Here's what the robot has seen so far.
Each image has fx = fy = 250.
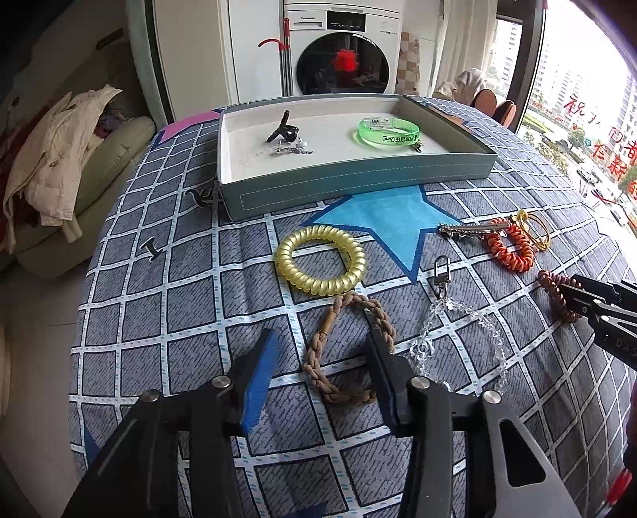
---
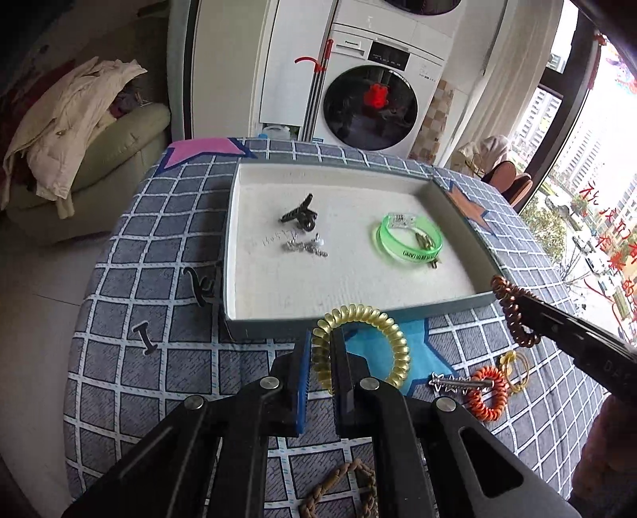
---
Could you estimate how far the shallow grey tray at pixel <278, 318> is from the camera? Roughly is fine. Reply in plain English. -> The camera is 0.14 m from the shallow grey tray at pixel <278, 318>.
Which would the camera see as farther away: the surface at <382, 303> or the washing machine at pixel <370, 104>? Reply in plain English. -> Farther: the washing machine at pixel <370, 104>
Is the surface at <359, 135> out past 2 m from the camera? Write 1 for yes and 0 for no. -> 0
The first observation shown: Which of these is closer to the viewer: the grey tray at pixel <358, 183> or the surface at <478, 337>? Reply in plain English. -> Looks like the surface at <478, 337>.
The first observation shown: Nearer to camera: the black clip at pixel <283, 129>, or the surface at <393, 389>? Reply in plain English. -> the surface at <393, 389>
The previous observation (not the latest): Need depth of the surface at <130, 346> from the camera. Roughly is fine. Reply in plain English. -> 0.12 m.
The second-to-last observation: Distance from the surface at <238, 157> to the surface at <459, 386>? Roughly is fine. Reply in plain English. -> Best guess: 0.29 m.
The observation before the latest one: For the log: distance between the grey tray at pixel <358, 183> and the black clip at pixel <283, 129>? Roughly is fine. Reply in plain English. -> The distance is about 0.12 m.
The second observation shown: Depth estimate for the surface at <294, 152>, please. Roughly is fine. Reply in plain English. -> Around 0.34 m.
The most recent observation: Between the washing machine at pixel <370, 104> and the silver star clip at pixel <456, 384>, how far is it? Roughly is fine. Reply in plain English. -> 1.24 m or so.
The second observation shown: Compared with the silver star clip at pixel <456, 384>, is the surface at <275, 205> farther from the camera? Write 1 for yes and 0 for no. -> 1
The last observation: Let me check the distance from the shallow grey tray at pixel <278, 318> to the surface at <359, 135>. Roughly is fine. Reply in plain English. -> roughly 1.25 m
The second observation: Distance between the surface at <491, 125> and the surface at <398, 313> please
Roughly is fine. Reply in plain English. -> Somewhere around 1.30 m.
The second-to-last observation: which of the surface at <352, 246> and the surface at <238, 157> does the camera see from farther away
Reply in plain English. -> That's the surface at <238, 157>.
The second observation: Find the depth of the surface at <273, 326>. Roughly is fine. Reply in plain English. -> The camera is 0.15 m from the surface at <273, 326>.
